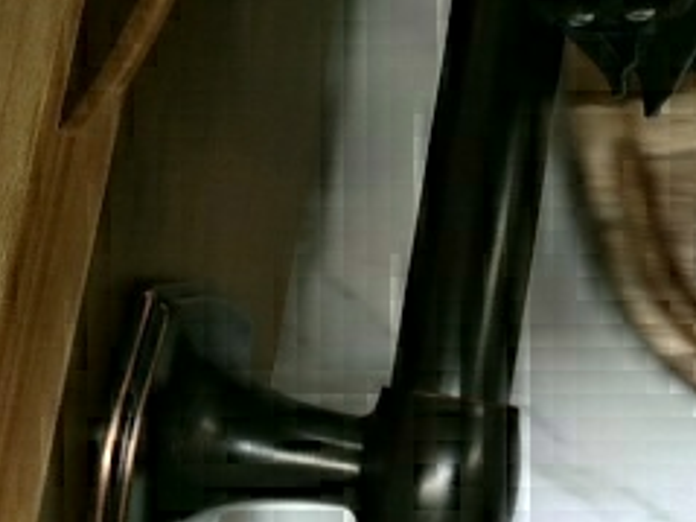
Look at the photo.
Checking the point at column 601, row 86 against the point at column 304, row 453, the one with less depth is the point at column 304, row 453.
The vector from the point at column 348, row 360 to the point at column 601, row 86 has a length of 9.6 cm.
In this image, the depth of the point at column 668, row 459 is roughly 21.7 cm.
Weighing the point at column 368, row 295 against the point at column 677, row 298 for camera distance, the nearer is the point at column 677, row 298.
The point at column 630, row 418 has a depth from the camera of 22.0 cm.
